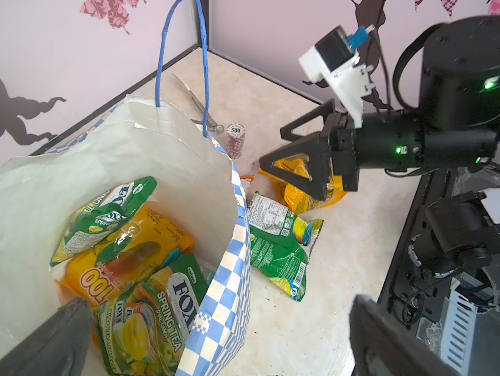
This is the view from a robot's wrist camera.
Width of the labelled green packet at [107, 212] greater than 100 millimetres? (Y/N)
N
